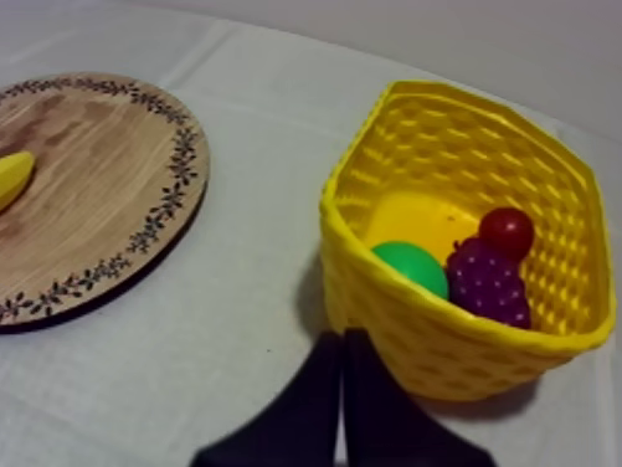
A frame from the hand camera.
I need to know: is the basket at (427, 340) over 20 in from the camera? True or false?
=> False.
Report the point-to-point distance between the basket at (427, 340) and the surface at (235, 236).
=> 6.8 in.
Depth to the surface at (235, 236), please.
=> 13.6 in.
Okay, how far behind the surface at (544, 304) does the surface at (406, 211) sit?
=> 3.3 in.
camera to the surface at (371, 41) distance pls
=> 23.0 in.
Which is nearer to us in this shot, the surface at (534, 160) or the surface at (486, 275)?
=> The surface at (486, 275).
